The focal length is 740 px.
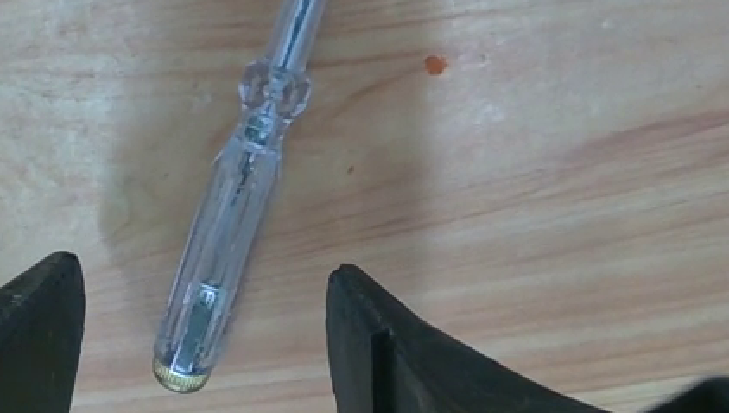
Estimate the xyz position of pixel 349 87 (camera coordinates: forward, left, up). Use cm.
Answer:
(14.6, 0.3, 2.3)

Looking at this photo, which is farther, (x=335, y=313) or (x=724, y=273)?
(x=724, y=273)

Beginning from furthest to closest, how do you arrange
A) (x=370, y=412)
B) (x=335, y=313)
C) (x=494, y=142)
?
(x=494, y=142) → (x=335, y=313) → (x=370, y=412)

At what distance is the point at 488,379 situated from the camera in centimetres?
9.0

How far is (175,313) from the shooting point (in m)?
0.154

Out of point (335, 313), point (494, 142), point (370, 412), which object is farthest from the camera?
point (494, 142)

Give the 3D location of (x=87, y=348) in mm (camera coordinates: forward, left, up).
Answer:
(167, 65, -34)

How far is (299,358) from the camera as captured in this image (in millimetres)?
171

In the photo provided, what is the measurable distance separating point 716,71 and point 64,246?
0.135 meters

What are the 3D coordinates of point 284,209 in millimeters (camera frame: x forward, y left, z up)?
(156, 17, -1)

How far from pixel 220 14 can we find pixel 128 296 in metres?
0.067

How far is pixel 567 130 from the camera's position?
153mm

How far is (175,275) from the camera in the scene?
0.512 feet

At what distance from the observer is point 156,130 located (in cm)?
14.7

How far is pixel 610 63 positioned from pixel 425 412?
0.094 m

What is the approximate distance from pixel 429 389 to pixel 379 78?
3.03 inches

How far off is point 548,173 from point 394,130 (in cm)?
3.2

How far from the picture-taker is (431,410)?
0.076 metres

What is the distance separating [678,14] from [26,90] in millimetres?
125

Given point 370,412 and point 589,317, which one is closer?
point 370,412

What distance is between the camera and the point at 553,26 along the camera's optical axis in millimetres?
144

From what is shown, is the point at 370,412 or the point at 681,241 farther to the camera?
the point at 681,241

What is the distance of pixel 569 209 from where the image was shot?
0.524 feet
